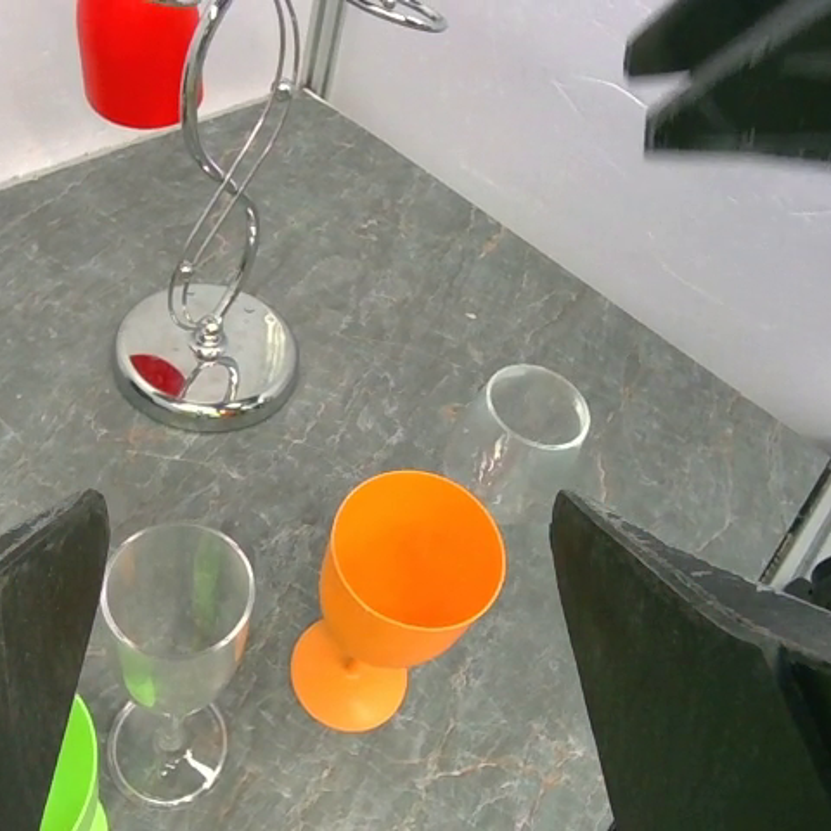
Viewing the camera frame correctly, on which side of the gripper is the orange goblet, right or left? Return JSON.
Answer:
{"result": "right"}
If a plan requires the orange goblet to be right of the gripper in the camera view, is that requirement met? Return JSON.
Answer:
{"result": "yes"}
